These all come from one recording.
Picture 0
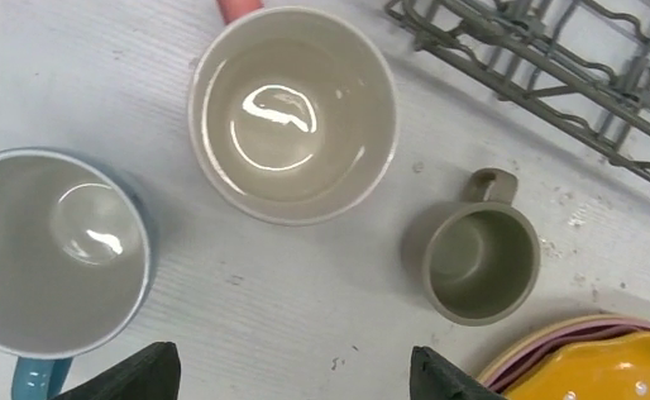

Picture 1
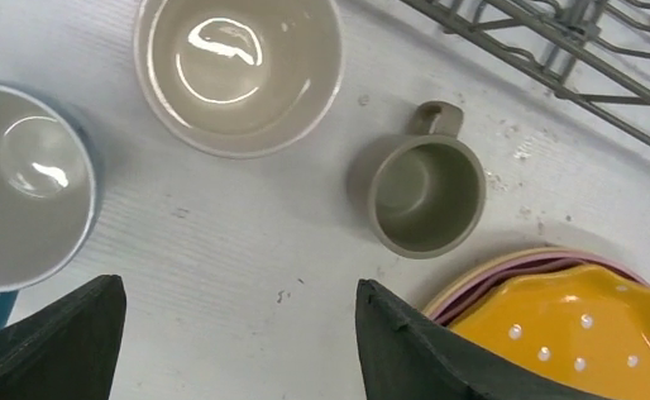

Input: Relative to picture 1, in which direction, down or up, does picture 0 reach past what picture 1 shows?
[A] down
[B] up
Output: B
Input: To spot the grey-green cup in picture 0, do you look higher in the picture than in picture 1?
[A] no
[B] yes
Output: A
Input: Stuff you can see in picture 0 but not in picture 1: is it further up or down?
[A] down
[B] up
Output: B
